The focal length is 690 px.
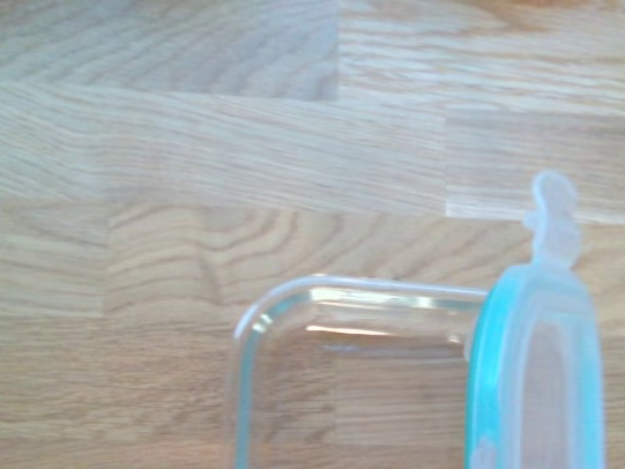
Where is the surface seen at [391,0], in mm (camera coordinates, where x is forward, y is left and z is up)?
(328, -37, 109)

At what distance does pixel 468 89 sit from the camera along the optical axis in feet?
1.068

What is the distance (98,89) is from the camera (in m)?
0.309

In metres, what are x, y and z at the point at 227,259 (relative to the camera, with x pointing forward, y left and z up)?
(0.304, 0.038, -0.011)

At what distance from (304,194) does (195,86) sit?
69 mm

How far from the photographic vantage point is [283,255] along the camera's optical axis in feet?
1.007

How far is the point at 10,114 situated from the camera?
0.996ft

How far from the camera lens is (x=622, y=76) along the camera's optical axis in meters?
0.334

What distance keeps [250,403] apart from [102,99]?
0.148m

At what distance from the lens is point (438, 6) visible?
1.082ft

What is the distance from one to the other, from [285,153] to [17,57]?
0.407 feet

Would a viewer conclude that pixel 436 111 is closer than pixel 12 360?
No

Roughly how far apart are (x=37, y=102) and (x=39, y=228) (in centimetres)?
5.6

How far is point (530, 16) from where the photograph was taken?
1.094 ft

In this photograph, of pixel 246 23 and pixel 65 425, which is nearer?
pixel 65 425

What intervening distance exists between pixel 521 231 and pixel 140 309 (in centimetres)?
17.5

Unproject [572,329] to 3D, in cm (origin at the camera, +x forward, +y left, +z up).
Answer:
(31.3, -11.7, -4.3)

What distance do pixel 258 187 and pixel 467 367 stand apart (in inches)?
4.85

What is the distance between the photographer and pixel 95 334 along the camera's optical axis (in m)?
0.295

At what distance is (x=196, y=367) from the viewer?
0.976 feet
